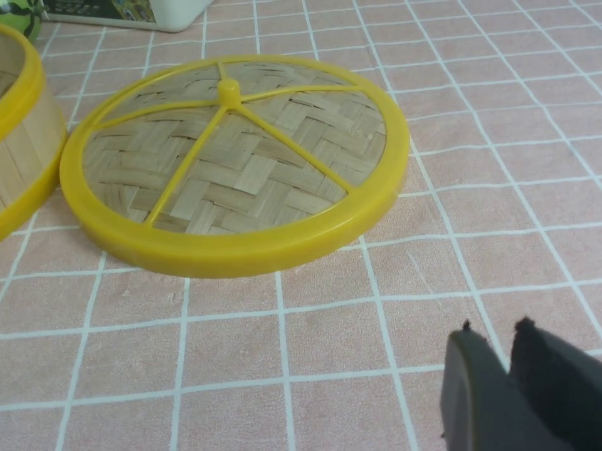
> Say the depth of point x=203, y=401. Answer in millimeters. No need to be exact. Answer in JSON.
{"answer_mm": 250}
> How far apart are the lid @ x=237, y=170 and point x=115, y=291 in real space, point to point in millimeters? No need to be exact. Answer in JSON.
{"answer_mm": 97}
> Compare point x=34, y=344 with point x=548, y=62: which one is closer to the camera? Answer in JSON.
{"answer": "point x=34, y=344"}
